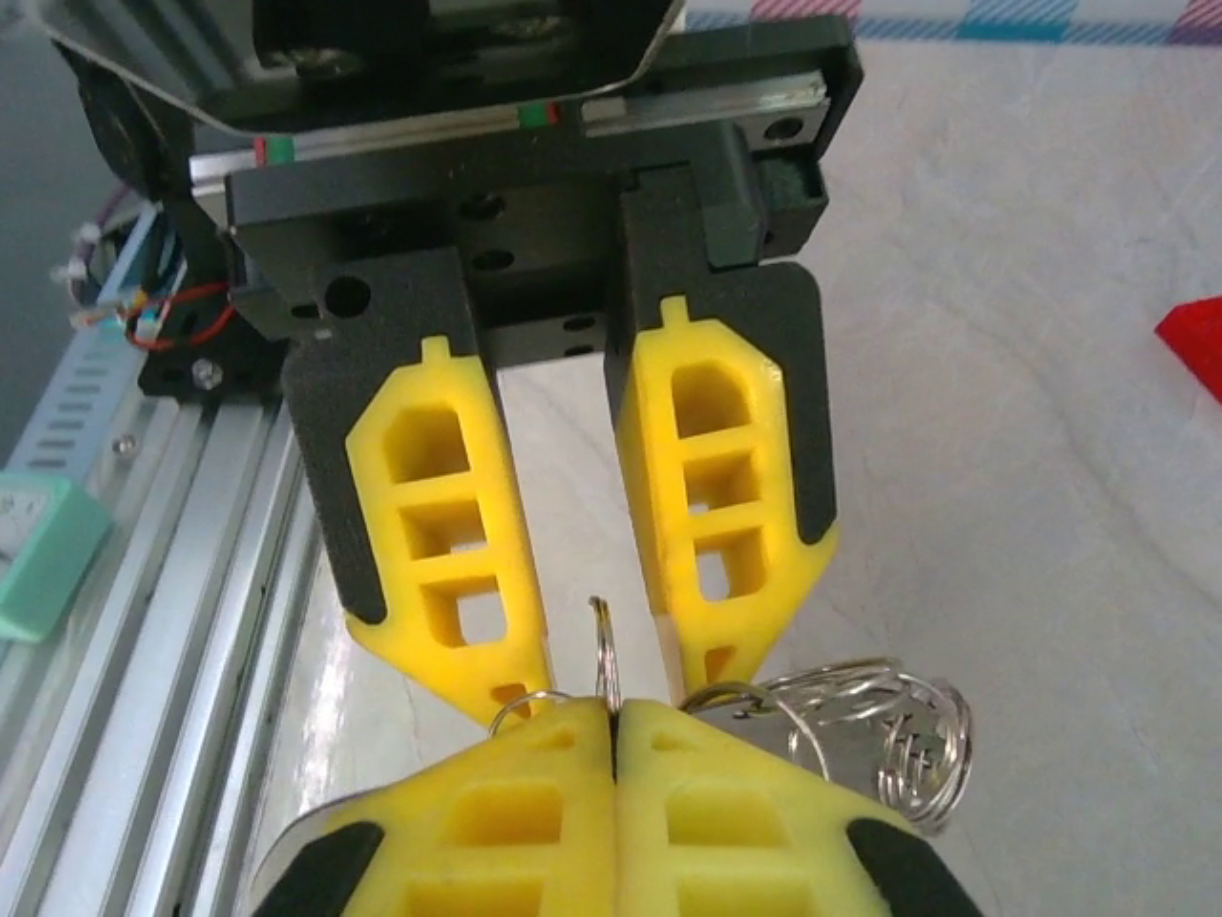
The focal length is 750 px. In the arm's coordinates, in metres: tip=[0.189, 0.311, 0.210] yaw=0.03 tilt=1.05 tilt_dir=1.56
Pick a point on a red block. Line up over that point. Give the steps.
Red block: at (1190, 329)
Going straight down, the gripper lands at: (575, 885)
Offset right in the picture ≈ 0.316 m
Offset up in the picture ≈ 0.248 m
Picture right, in the arm's axes = (cos(yaw), sin(yaw)) = (cos(0.03), sin(0.03)) = (1.000, 0.030)
Picture up, in the arm's axes = (-sin(yaw), cos(yaw)) = (-0.030, 1.000)
Move = offset right × picture right + offset up × picture up = 0.316 × (1.000, 0.030) + 0.248 × (-0.030, 1.000) = (0.309, 0.257) m
Target = tip + move = (0.189, 0.311) + (0.309, 0.257) = (0.498, 0.568) m
Length of the move = √(0.309² + 0.257²) = 0.402 m
Already lined up (within 0.02 m)? 0.402 ≥ 0.02, so no
